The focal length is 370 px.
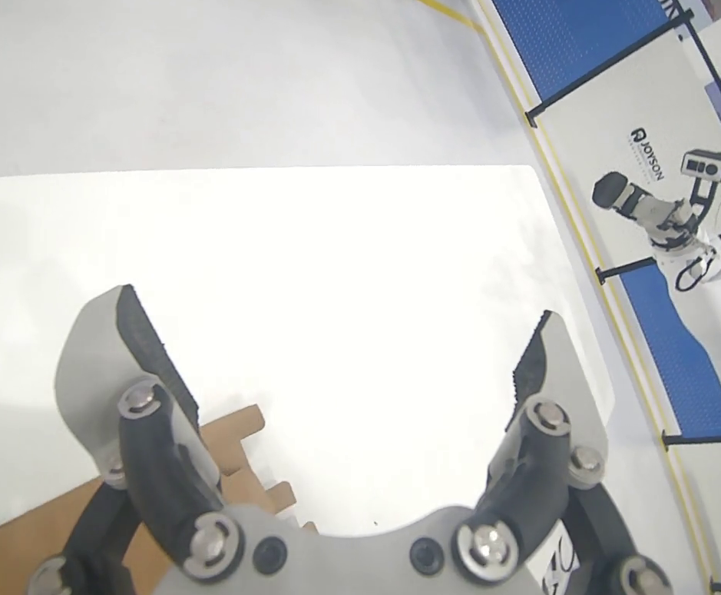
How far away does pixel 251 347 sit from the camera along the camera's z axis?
28.3cm

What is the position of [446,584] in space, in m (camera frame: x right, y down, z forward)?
(0.013, 0.042, 0.053)

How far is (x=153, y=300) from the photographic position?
248 millimetres

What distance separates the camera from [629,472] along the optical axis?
239.6 cm

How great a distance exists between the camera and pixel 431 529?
0.061m

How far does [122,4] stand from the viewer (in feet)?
3.137

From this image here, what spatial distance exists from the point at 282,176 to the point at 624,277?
335.8cm

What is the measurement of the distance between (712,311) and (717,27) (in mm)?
3148

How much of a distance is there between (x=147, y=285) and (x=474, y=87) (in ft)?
9.057

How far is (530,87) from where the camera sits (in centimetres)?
291.5

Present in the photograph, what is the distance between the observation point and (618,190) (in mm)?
581

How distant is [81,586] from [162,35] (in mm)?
1352

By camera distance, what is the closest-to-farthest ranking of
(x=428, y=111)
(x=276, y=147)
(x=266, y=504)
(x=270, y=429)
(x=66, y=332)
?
(x=66, y=332)
(x=266, y=504)
(x=270, y=429)
(x=276, y=147)
(x=428, y=111)

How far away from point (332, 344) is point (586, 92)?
332.0 centimetres

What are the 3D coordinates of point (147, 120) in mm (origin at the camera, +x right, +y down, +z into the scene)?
(-551, -457, 917)

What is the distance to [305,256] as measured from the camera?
1.140ft

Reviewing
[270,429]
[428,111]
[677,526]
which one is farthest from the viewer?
[677,526]

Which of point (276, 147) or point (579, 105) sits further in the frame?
point (579, 105)

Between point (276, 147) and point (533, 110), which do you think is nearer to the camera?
point (276, 147)

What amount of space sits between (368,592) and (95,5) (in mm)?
1376

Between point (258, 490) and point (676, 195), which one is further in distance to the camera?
point (676, 195)

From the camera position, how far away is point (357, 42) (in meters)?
1.671

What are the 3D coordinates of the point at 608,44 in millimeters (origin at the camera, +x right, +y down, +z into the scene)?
(1748, -1775, 2485)
